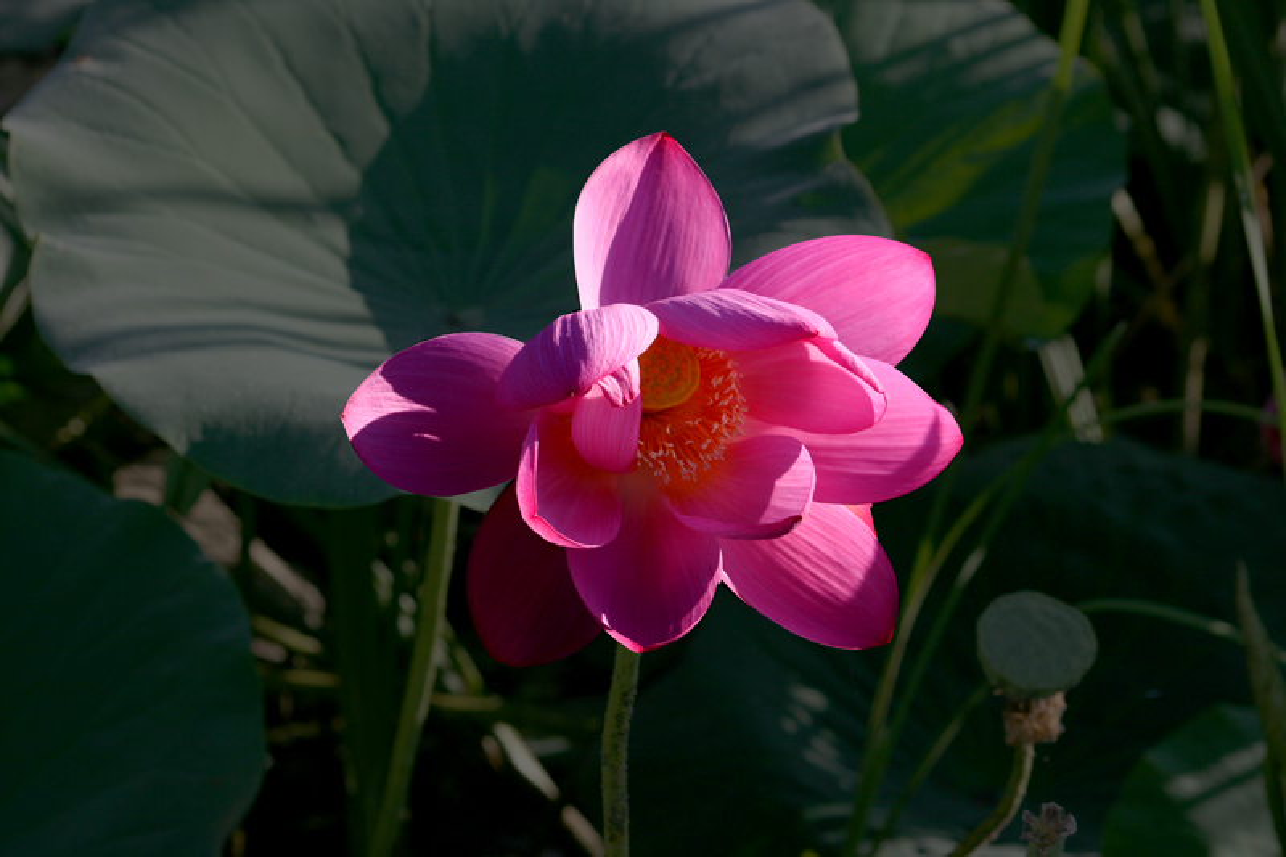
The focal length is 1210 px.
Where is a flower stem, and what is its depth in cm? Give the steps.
Position in the image: (618, 753)
Opposite edges: (613, 856), (624, 647)
Apparent span = √((624 − 613)² + (856 − 647)²) = 209 px
True span ≈ 7.0 cm
Depth = focal length × true span / apparent span = 1210 × 7.0 / 209 = 40.5 cm
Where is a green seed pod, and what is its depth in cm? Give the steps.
Position in the image: (1034, 645)
Opposite edges: (978, 635), (1095, 655)
Apparent span = √((1095 − 978)² + (655 − 635)²) = 119 px
True span ≈ 4.3 cm
Depth = focal length × true span / apparent span = 1210 × 4.3 / 119 = 43.7 cm
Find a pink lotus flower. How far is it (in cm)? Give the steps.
Position in the image: (675, 428)
Opposite edges: (396, 486), (902, 375)
Apparent span = √((902 − 396)² + (486 − 375)²) = 518 px
True span ≈ 17.0 cm
Depth = focal length × true span / apparent span = 1210 × 17.0 / 518 = 39.7 cm
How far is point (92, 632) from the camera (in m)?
0.564
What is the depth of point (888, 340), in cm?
41.1
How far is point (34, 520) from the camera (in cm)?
58.3
